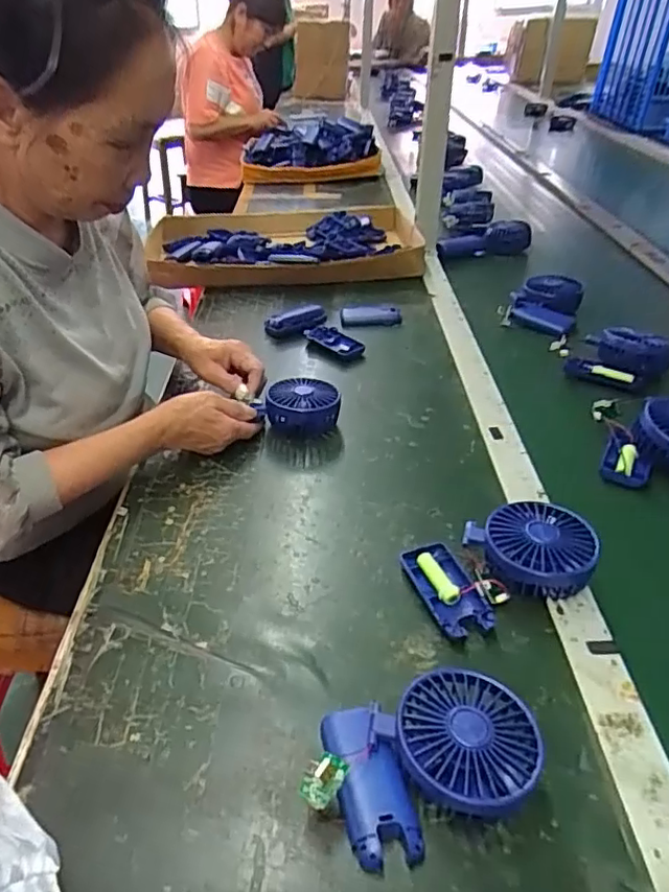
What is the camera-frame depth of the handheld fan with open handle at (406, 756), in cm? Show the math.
Edges: (315, 810), (514, 693)
Real size parallel to the image plane ≈ 15.0 cm
Size in pixels = sqrt((514 - 315)^2 + (810 - 693)^2) = 231 px
Focal length ≈ 620 px
Distance from the camera = focal length * real size / size in pixels = 620 * 15.0 / 231 = 40.3 cm
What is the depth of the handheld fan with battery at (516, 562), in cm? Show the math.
Edges: (423, 605), (590, 524)
Real size parallel to the image plane ≈ 16.0 cm
Size in pixels = sqrt((590 - 423)^2 + (605 - 524)^2) = 186 px
Distance from the camera = focal length * real size / size in pixels = 620 * 16.0 / 186 = 53.3 cm
